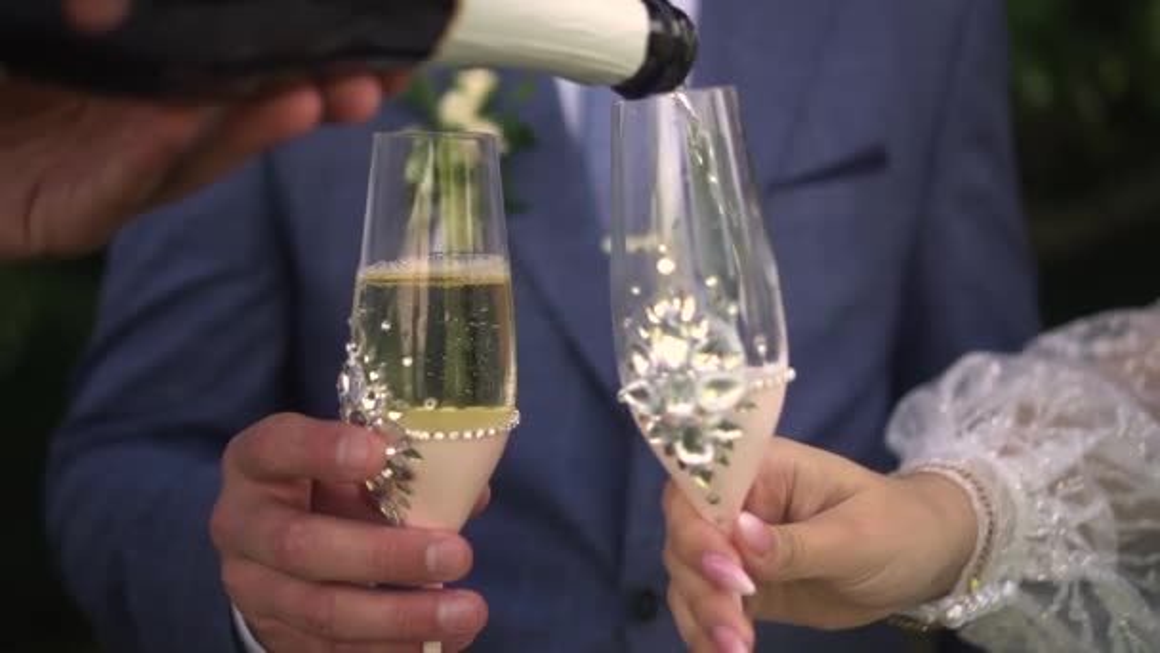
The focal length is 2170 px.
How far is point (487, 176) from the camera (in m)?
0.807
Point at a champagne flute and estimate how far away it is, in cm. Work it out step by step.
Location: (695, 294)
Edges: (676, 92), (722, 527)
Span in the image = √((722 − 676)² + (527 − 92)²) = 437 px
True span ≈ 15.5 cm
Depth = focal length × true span ÷ span in the image = 2170 × 15.5 ÷ 437 = 77.0 cm
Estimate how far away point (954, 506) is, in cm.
89.6
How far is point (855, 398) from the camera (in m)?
1.111
